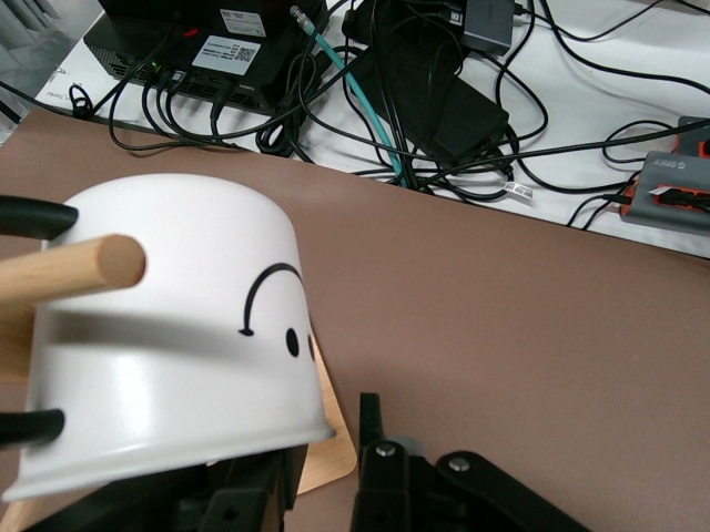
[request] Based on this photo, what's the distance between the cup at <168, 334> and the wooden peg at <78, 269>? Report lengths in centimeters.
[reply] 4 cm
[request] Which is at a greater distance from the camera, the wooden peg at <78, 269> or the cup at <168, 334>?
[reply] The cup
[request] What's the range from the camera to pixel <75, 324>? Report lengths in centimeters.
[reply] 11 cm
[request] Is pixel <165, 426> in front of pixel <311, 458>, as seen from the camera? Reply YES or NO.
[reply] YES
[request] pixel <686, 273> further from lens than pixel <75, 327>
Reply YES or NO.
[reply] YES
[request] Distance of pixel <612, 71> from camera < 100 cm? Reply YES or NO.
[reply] YES
